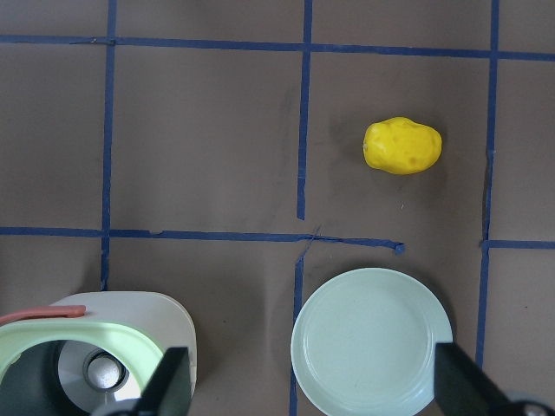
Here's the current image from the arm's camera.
Operator: Is it the cooker at (165, 317) or pixel (291, 94) that's farther from the camera?
Robot: pixel (291, 94)
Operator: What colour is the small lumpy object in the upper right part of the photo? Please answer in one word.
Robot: Yellow
Operator: Say the depth of pixel (216, 387). I need it in mm.
Robot: 517
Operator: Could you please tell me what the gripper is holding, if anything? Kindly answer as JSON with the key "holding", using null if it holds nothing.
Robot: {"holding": null}
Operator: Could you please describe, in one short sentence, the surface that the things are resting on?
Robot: They are resting on a flat brownish-grey surface marked with a grid of blue lines.
Operator: How far does the camera sit from pixel (126, 109) in mm?
Robot: 502
